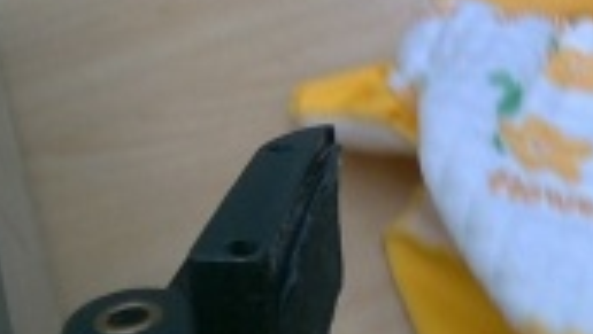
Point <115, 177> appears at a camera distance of 10.1 inches.
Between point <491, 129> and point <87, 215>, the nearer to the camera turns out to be point <491, 129>.
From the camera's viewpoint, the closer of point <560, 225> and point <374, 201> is point <560, 225>.
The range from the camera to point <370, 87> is 9.6 inches.
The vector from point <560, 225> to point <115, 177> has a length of 5.8 inches.
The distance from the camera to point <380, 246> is 8.9 inches.
